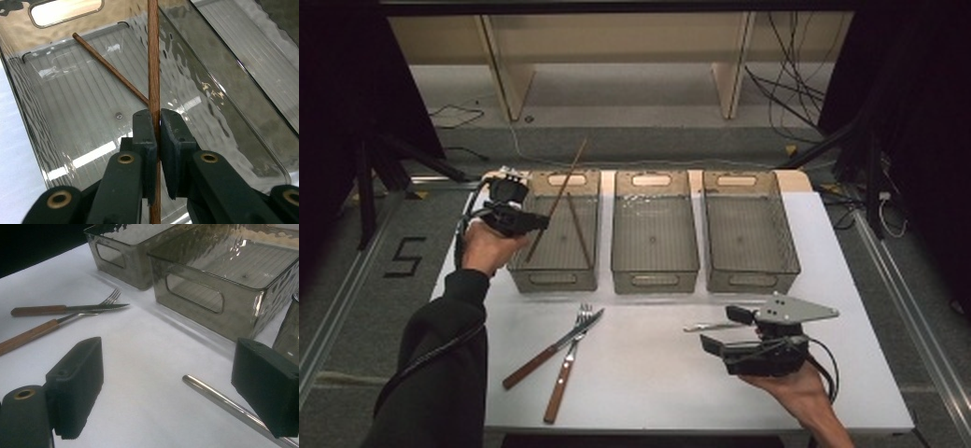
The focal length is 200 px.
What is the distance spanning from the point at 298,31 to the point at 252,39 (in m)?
0.055

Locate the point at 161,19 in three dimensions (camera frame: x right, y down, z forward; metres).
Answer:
(0.012, -0.097, 0.212)

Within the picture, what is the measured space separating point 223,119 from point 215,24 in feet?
0.616

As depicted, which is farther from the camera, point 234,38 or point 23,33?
point 234,38

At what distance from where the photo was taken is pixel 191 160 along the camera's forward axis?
0.072 metres

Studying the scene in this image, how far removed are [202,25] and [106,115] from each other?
138 millimetres

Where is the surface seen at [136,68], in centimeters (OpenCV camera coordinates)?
(-1.6, -5.6, 26.0)

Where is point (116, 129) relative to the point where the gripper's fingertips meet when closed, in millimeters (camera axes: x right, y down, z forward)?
(-40, 12, 110)

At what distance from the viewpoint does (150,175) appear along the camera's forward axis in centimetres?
7.5

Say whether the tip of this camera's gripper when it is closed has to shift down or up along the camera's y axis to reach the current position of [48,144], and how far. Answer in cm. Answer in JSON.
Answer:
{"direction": "down", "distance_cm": 2.1}

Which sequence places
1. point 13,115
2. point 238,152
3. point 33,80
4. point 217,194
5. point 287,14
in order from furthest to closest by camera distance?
point 287,14 > point 33,80 > point 13,115 > point 238,152 > point 217,194

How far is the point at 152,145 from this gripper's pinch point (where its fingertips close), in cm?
4.0

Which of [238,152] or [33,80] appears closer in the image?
[238,152]

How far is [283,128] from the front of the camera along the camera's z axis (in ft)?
0.572

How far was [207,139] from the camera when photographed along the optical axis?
0.751ft

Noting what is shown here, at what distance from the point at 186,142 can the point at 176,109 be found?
0.563 feet

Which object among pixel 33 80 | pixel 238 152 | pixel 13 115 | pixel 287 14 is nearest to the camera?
pixel 238 152

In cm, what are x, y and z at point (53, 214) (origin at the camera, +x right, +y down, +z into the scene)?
(-2.4, 2.5, 4.8)

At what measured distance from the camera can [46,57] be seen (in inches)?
9.71

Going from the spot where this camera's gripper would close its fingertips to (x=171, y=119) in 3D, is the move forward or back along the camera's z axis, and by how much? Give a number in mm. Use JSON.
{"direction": "back", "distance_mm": 22}

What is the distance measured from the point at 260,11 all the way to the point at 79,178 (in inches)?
13.54

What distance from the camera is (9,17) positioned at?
0.205 metres

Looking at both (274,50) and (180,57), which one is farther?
(274,50)

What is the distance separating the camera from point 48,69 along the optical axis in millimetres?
241

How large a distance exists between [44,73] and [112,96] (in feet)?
0.290

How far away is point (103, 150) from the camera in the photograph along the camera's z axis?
0.700ft

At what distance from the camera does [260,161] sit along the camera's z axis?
0.552ft
